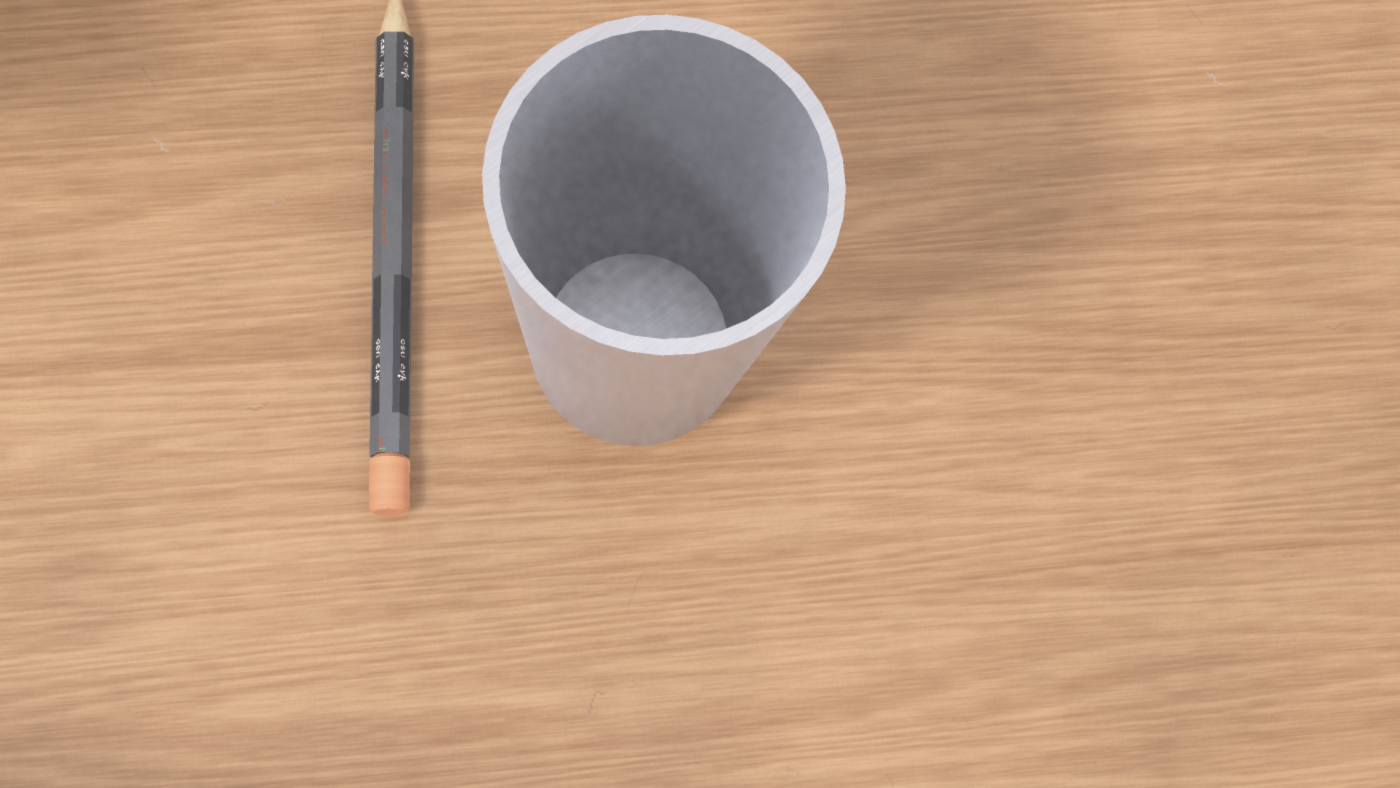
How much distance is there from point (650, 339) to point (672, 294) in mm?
103

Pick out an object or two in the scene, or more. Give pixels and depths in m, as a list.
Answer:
- cup (658, 217): 0.505 m

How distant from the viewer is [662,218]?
1.656 feet

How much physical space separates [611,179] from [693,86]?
41mm

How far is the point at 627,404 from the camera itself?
0.466 m

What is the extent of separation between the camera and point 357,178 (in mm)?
526

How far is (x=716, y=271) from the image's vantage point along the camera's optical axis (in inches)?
20.12

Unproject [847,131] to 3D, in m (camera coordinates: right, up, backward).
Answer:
(0.033, 0.060, -0.538)

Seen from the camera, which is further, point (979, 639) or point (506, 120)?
point (979, 639)

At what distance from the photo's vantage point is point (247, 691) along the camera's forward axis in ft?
1.615

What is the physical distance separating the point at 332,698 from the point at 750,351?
123 millimetres

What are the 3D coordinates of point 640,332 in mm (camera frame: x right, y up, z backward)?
(-13, 13, -517)

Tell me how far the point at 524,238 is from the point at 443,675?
9.6 centimetres

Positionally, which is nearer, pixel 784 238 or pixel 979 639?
pixel 784 238

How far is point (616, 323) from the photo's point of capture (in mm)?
517

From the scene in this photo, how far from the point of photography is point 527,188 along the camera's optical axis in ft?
1.497

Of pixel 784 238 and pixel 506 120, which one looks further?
pixel 784 238

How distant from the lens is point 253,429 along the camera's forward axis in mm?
508
